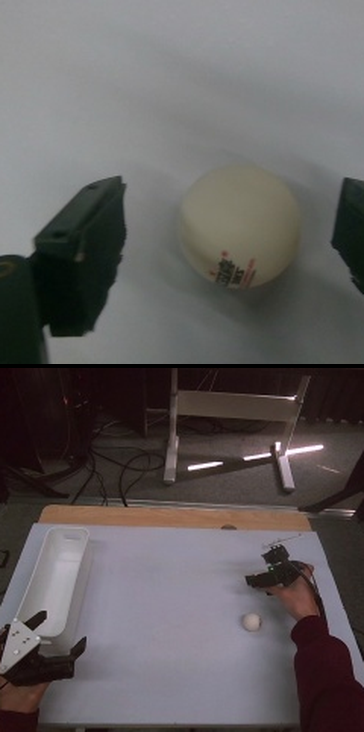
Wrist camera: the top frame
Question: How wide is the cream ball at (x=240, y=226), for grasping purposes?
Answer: Edge to edge, the cream ball at (x=240, y=226) spans 36 mm.

